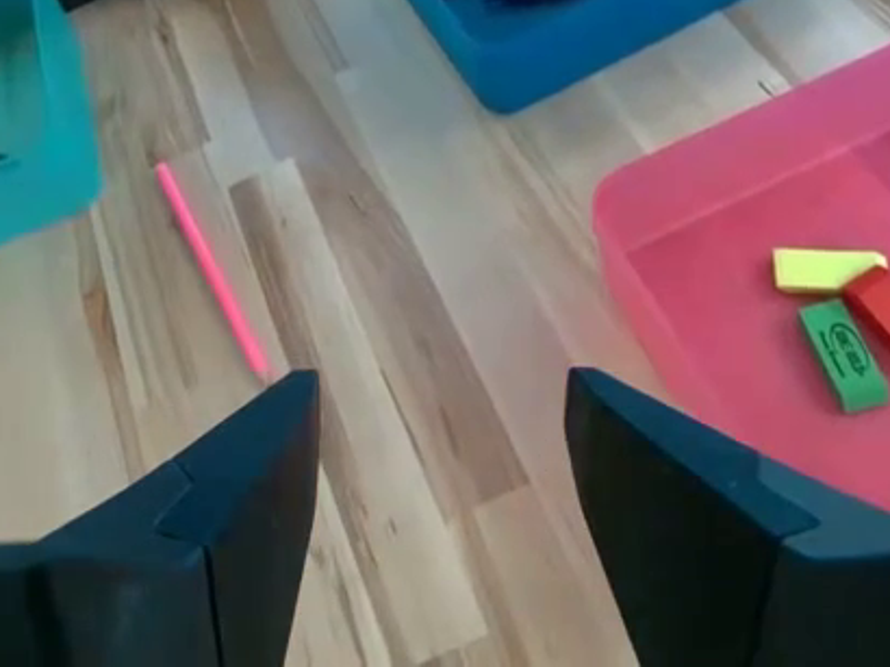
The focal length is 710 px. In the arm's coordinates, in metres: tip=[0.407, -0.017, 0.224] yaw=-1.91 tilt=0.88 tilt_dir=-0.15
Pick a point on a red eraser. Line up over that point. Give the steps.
Red eraser: pixel (880, 298)
Spot straight below the gripper: (527, 566)
Error right in the image ≈ 0.166 m
Error up in the image ≈ 0.105 m
Image right, in the arm's axes = (cos(yaw), sin(yaw)) = (cos(-1.91), sin(-1.91)) = (-0.333, -0.943)
Image up, in the arm's axes = (-sin(yaw), cos(yaw)) = (0.943, -0.333)
Move = error right · image right + error up · image up = 0.166 · (-0.333, -0.943) + 0.105 · (0.943, -0.333) = (0.044, -0.192) m
New position = tip + move = (0.407, -0.017) + (0.044, -0.192) = (0.451, -0.209) m
Length of the move = √(0.044² + (-0.192)²) = 0.197 m
Lined up to begin with (within 0.02 m)? 0.197 ≥ 0.02, so no
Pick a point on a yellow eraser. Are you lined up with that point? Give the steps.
Yellow eraser: pixel (817, 272)
Spot straight below the gripper: (527, 566)
Error right in the image ≈ 0.145 m
Error up in the image ≈ 0.123 m
Image right, in the arm's axes = (cos(yaw), sin(yaw)) = (cos(-1.91), sin(-1.91)) = (-0.333, -0.943)
Image up, in the arm's axes = (-sin(yaw), cos(yaw)) = (0.943, -0.333)
Move = error right · image right + error up · image up = 0.145 · (-0.333, -0.943) + 0.123 · (0.943, -0.333) = (0.068, -0.178) m
New position = tip + move = (0.407, -0.017) + (0.068, -0.178) = (0.475, -0.195) m
Length of the move = √(0.068² + (-0.178)²) = 0.191 m
Lined up (within 0.02 m)? 0.191 ≥ 0.02, so no
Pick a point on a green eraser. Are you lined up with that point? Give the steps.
Green eraser: pixel (841, 348)
Spot straight below the gripper: (527, 566)
Error right in the image ≈ 0.146 m
Error up in the image ≈ 0.085 m
Image right, in the arm's axes = (cos(yaw), sin(yaw)) = (cos(-1.91), sin(-1.91)) = (-0.333, -0.943)
Image up, in the arm's axes = (-sin(yaw), cos(yaw)) = (0.943, -0.333)
Move = error right · image right + error up · image up = 0.146 · (-0.333, -0.943) + 0.085 · (0.943, -0.333) = (0.032, -0.166) m
New position = tip + move = (0.407, -0.017) + (0.032, -0.166) = (0.439, -0.183) m
Length of the move = √(0.032² + (-0.166)²) = 0.169 m
Lined up (within 0.02 m)? 0.169 ≥ 0.02, so no
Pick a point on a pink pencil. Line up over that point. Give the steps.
Pink pencil: pixel (189, 229)
Spot straight below the gripper: (527, 566)
Error right in the image ≈ -0.181 m
Error up in the image ≈ 0.191 m
Image right, in the arm's axes = (cos(yaw), sin(yaw)) = (cos(-1.91), sin(-1.91)) = (-0.333, -0.943)
Image up, in the arm's axes = (-sin(yaw), cos(yaw)) = (0.943, -0.333)
Move = error right · image right + error up · image up = -0.181 · (-0.333, -0.943) + 0.191 · (0.943, -0.333) = (0.240, 0.107) m
New position = tip + move = (0.407, -0.017) + (0.240, 0.107) = (0.647, 0.090) m
Length of the move = √(0.240² + 0.107²) = 0.263 m
Lined up to begin with (within 0.02 m)? 0.263 ≥ 0.02, so no
